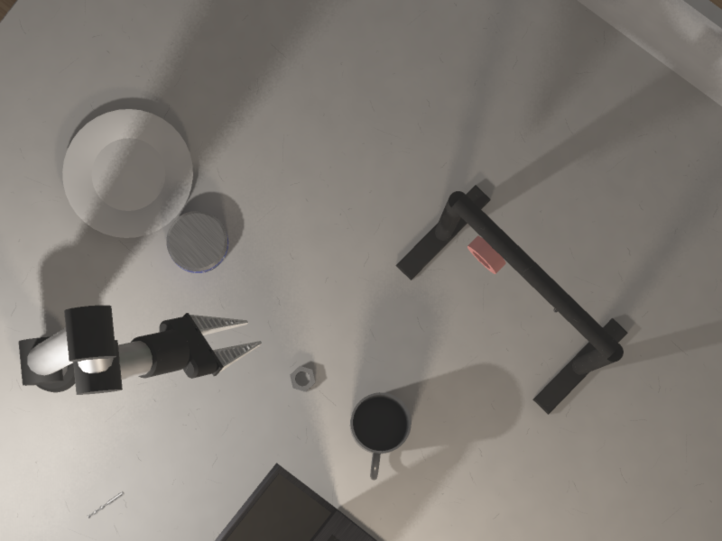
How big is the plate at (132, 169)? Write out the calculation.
Actual span ~ 18.0 cm
Endpoints: (74, 208), (181, 137)
Span in the image = sqrt((181 - 74)**2 + (208 - 137)**2) = 128 px
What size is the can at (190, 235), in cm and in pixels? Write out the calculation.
Actual span ~ 8.5 cm
Endpoints: (175, 220), (219, 263)
Span in the image = sqrt((219 - 175)**2 + (263 - 220)**2) = 62 px
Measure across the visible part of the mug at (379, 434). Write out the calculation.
Actual span ~ 7.9 cm
Endpoints: (352, 413), (397, 448)
Span in the image = sqrt((397 - 352)**2 + (448 - 413)**2) = 57 px
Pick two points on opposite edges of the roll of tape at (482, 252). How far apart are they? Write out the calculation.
Actual span ~ 5.0 cm
Endpoints: (472, 242), (500, 268)
Span in the image = sqrt((500 - 472)**2 + (268 - 242)**2) = 38 px
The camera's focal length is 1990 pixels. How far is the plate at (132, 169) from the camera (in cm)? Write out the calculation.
Depth = focal length * actual span / span in the image = 1990 * 18.0 / 128 = 279.8 cm
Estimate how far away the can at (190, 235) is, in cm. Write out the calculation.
Depth = focal length * actual span / span in the image = 1990 * 8.5 / 62 = 272.8 cm
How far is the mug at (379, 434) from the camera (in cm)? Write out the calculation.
Depth = focal length * actual span / span in the image = 1990 * 7.9 / 57 = 275.8 cm
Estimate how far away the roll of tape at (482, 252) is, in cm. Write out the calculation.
Depth = focal length * actual span / span in the image = 1990 * 5.0 / 38 = 261.8 cm
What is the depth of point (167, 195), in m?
2.786
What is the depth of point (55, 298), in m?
2.777
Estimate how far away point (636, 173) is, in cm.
280.8
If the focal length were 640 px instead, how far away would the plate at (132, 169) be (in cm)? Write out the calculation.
Depth = focal length * actual span / span in the image = 640 * 18.0 / 128 = 90.0 cm
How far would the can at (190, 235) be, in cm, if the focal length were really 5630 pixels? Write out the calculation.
Depth = focal length * actual span / span in the image = 5630 * 8.5 / 62 = 771.9 cm
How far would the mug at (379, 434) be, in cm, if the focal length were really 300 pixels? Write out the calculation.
Depth = focal length * actual span / span in the image = 300 * 7.9 / 57 = 41.6 cm
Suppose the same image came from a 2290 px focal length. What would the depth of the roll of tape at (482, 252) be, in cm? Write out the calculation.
Depth = focal length * actual span / span in the image = 2290 * 5.0 / 38 = 301.3 cm
